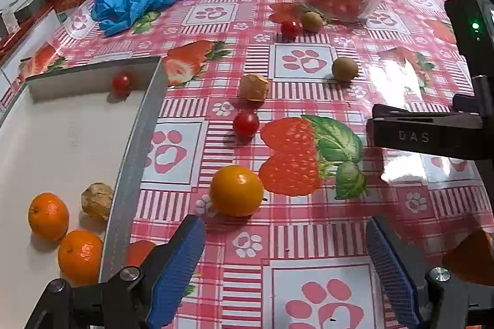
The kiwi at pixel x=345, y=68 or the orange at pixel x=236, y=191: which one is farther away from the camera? kiwi
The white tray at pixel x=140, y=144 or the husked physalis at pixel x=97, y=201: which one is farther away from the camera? white tray
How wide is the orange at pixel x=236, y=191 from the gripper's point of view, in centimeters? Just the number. 3.5
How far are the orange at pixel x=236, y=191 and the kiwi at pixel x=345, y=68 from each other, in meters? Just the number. 0.165
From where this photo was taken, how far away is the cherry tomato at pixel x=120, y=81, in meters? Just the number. 0.236
